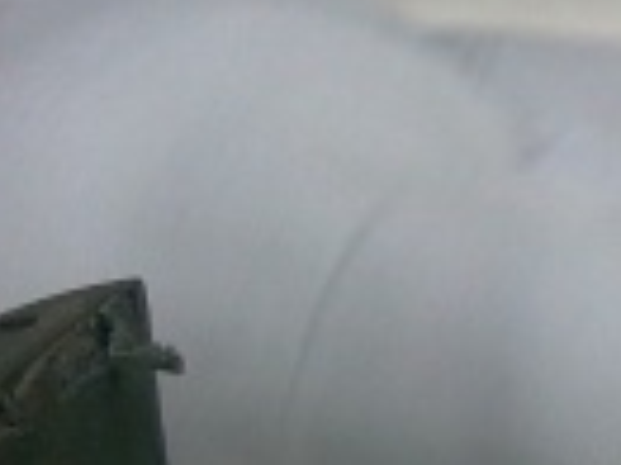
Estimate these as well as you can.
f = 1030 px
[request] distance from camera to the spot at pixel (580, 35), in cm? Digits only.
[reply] 27.1
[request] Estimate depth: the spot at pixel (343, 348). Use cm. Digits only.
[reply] 18.7
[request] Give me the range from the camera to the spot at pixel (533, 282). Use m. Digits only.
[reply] 0.182
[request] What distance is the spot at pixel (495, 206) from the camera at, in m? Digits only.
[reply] 0.192
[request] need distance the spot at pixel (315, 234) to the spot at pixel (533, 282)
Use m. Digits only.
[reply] 0.041
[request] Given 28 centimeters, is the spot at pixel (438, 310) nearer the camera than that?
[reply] yes
